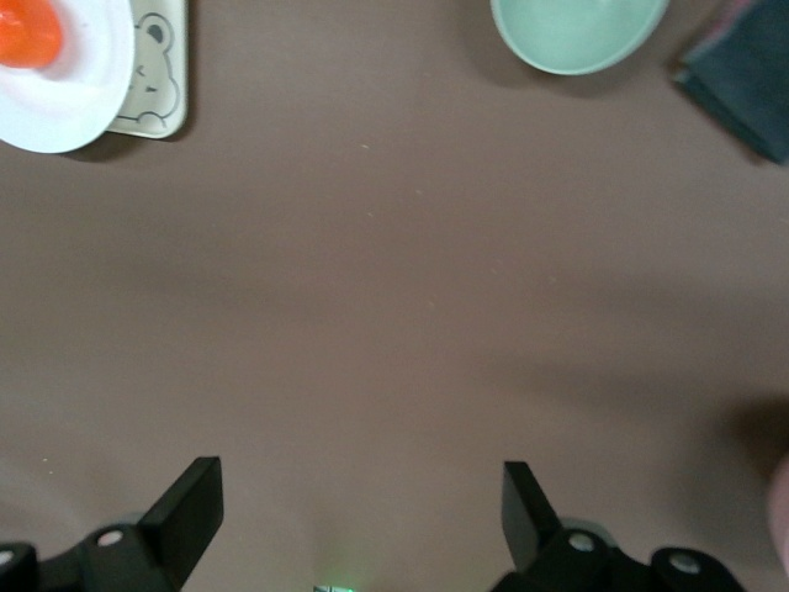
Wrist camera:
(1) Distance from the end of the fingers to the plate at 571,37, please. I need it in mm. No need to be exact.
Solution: Roughly 378 millimeters.
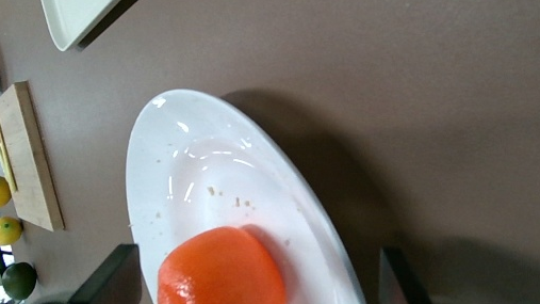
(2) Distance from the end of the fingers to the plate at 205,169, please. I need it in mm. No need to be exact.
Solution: Roughly 116 millimeters.
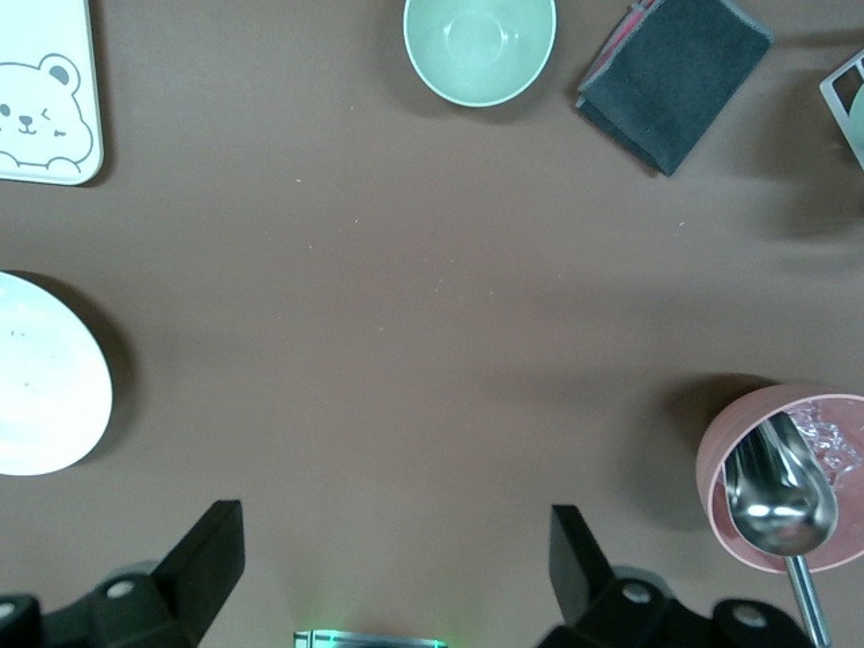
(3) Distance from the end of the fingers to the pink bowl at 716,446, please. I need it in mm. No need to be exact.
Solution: Roughly 441 millimeters.
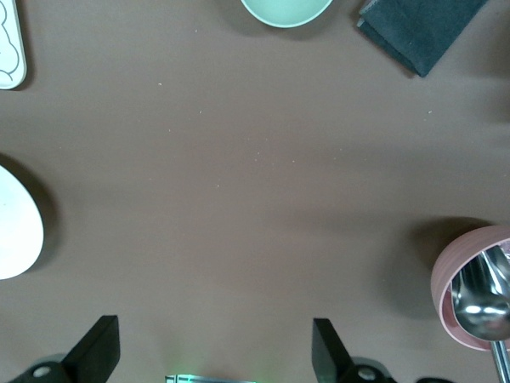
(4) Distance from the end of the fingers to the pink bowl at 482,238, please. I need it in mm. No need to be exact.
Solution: Roughly 442 millimeters.
